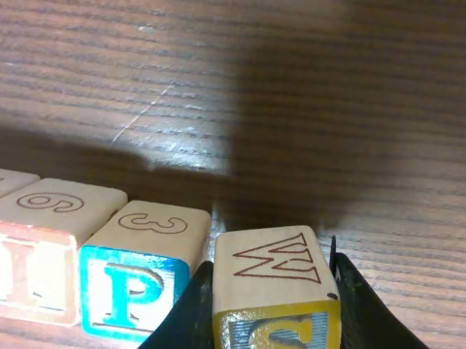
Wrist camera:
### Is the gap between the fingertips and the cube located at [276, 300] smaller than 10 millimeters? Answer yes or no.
No

